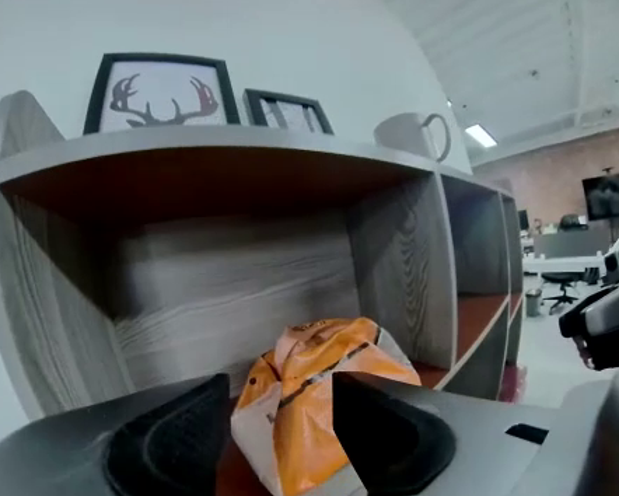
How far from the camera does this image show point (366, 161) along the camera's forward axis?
14.4cm

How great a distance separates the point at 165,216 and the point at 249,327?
14.0 centimetres

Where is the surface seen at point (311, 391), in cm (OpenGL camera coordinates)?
(0.4, -9.6, -12.4)

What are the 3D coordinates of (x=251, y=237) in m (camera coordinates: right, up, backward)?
(-0.063, 0.012, -0.223)

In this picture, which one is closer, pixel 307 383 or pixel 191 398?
pixel 191 398

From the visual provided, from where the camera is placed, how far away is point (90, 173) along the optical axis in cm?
6.3

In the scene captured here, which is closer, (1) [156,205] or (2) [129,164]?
(2) [129,164]

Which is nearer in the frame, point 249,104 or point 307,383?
point 307,383

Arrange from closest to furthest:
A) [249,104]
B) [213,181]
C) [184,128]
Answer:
[184,128] < [213,181] < [249,104]

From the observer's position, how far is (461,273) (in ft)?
1.437

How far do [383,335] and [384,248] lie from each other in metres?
0.106

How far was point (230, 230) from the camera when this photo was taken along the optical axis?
212mm

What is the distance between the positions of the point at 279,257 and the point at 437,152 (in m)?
0.244

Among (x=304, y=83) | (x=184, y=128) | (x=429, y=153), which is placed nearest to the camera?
(x=184, y=128)

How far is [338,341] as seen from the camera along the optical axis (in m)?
0.161

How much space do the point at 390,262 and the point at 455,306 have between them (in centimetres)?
8.7

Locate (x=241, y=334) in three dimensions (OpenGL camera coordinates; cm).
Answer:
(-7.1, -9.1, -20.3)

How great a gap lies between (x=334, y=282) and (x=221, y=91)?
0.271m

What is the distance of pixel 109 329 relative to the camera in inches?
4.93

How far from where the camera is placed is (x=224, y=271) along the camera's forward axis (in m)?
0.204

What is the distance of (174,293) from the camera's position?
0.174 meters

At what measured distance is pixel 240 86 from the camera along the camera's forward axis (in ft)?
0.760
